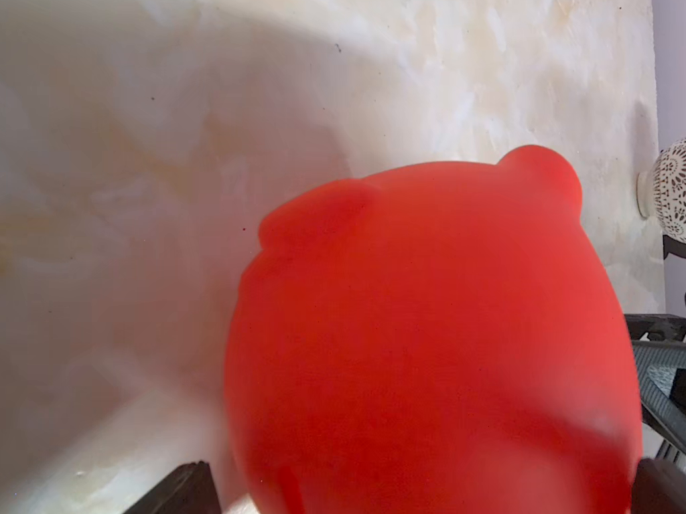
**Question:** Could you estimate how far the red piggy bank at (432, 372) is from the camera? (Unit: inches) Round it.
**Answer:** 3

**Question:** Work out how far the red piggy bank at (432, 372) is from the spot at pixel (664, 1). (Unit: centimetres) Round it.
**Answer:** 75

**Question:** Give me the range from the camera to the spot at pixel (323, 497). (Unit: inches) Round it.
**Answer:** 3

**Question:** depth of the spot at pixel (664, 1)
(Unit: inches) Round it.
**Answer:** 22

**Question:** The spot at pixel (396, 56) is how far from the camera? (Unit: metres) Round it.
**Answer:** 0.19

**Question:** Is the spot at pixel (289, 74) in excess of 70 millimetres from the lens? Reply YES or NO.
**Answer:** YES

